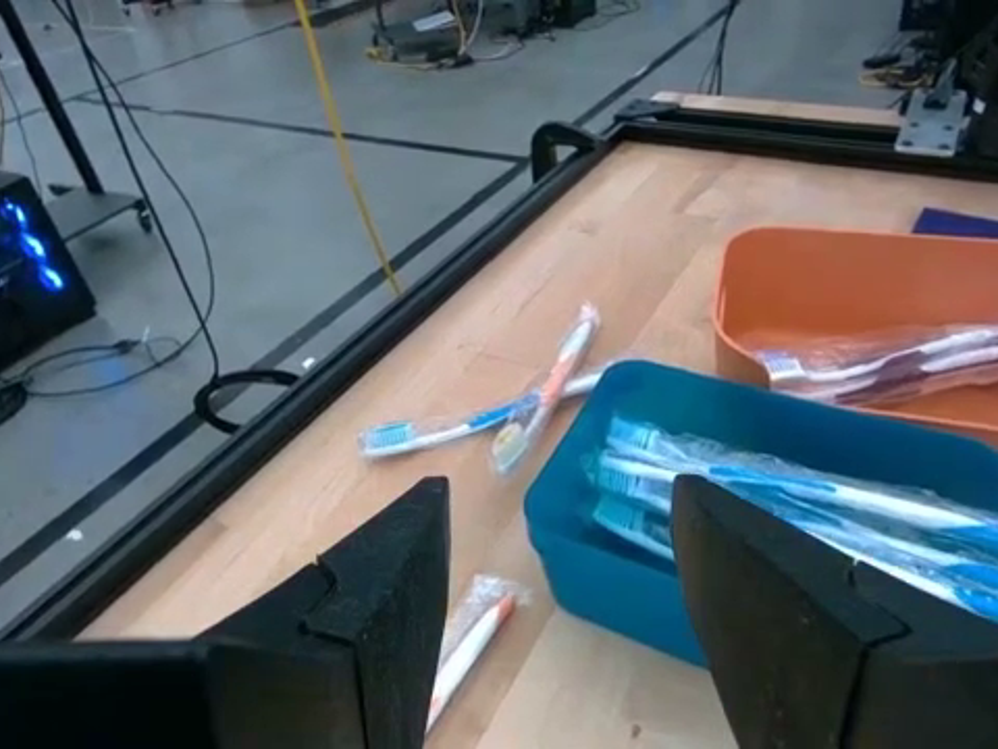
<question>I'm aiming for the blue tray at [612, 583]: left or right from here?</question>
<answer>Right.</answer>
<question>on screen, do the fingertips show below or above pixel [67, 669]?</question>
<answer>Above.</answer>
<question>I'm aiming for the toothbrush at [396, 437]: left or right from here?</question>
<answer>Left.</answer>
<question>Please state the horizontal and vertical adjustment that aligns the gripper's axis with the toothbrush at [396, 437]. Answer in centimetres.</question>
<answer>7 centimetres left, then 12 centimetres down.</answer>
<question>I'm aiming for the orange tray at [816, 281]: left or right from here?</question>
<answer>Right.</answer>
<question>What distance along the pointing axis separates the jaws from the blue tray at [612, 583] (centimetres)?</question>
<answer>14 centimetres.</answer>
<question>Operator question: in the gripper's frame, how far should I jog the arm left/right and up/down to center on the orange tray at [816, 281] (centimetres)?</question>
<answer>20 centimetres right, then 3 centimetres down.</answer>
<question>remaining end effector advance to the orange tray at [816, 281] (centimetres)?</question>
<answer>34 centimetres.</answer>
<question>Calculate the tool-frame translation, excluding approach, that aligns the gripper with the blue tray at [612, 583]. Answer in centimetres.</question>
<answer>4 centimetres right, then 12 centimetres down.</answer>
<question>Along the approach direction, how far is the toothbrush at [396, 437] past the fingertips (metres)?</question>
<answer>0.28 metres.</answer>
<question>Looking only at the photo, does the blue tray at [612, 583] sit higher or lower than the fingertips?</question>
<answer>Lower.</answer>
